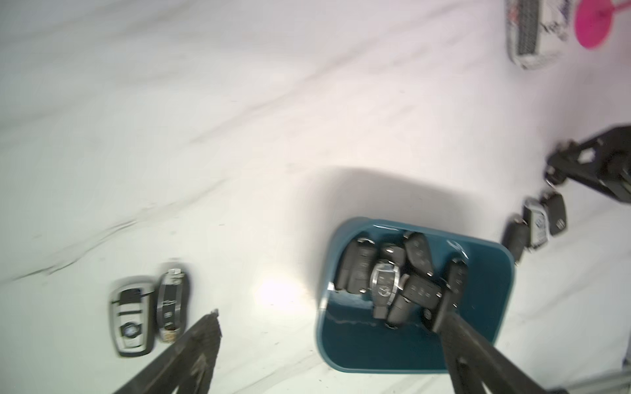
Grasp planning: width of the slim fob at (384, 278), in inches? Approximately 1.4 inches.
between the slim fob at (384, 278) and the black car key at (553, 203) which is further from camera The more distant is the black car key.
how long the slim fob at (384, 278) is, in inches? About 3.0 inches, I think.
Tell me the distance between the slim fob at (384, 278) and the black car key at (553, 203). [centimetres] It's about 29.7 centimetres.
